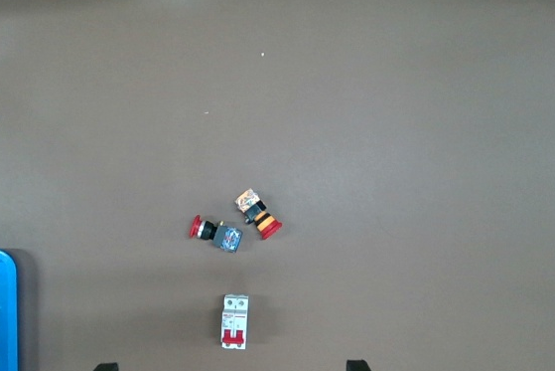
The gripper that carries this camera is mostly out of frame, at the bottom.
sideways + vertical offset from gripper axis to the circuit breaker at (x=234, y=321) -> 0.020 m to the left and 0.120 m down.
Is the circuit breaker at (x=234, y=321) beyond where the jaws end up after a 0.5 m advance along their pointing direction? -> No.
